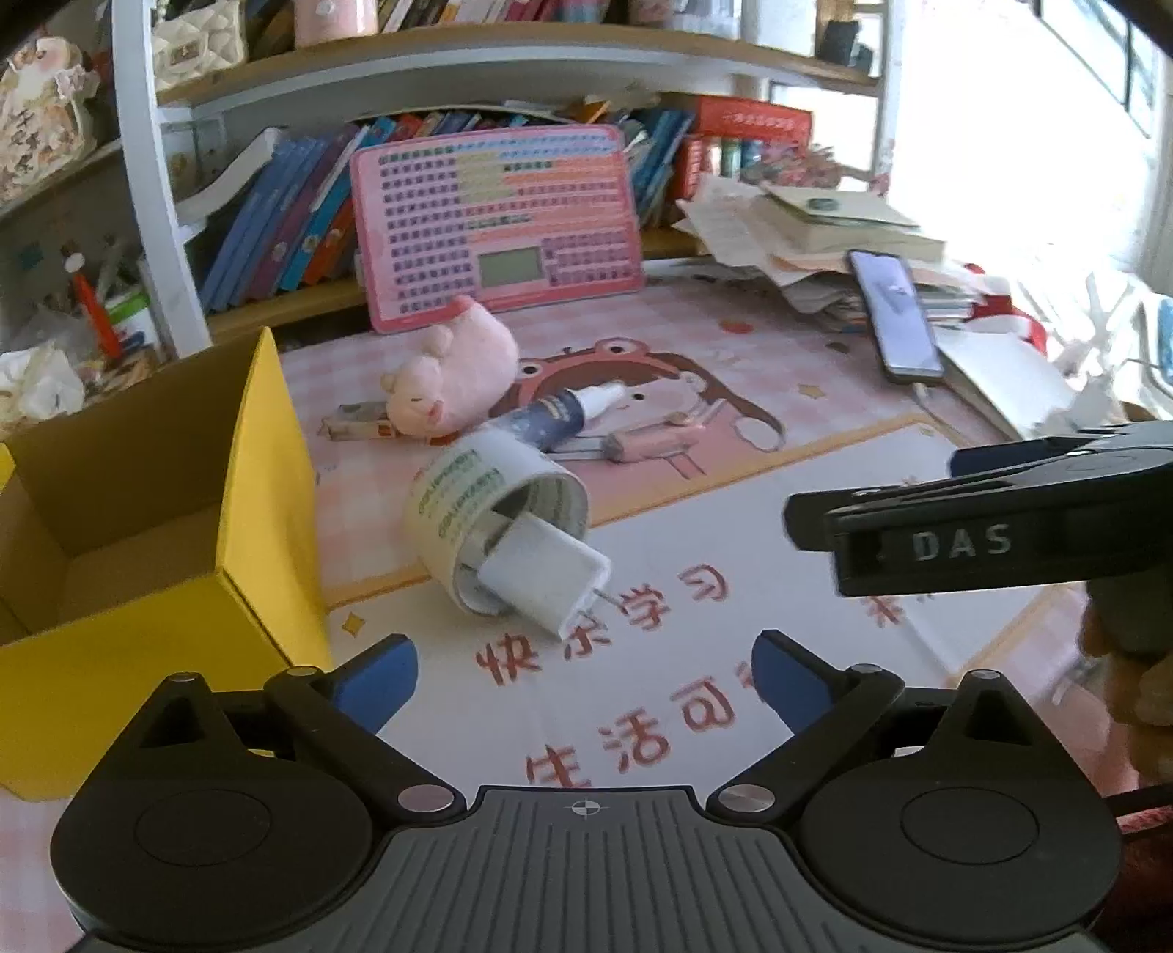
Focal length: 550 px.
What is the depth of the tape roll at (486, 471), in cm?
24.8
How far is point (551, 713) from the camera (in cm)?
23.6
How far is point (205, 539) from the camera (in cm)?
31.1
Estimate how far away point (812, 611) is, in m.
0.277
